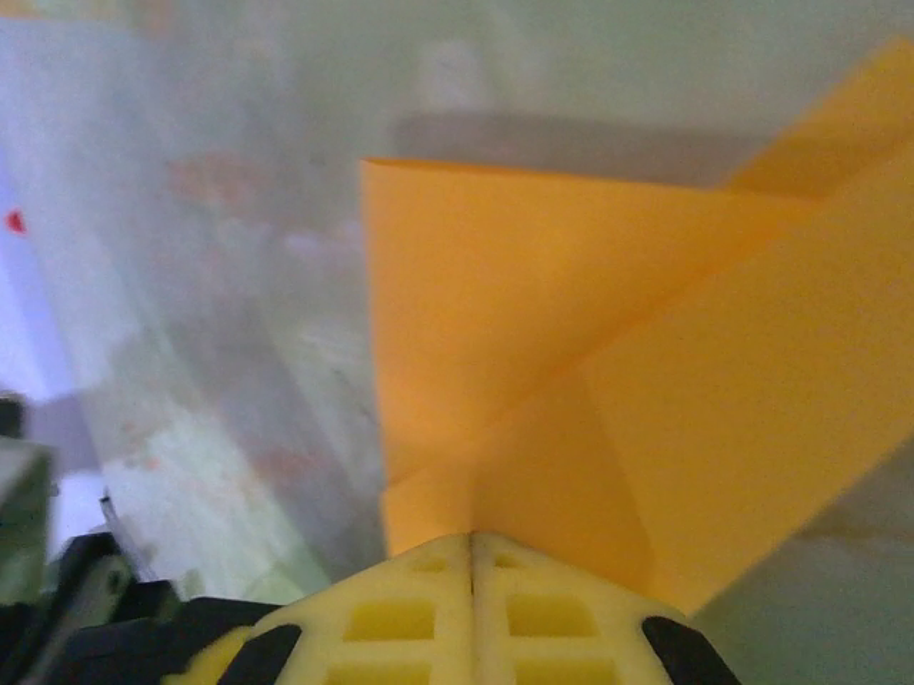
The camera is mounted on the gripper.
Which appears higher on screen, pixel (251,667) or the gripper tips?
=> the gripper tips
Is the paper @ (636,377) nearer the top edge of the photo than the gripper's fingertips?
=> yes
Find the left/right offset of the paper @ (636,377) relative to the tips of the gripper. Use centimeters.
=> 2.0 centimeters right
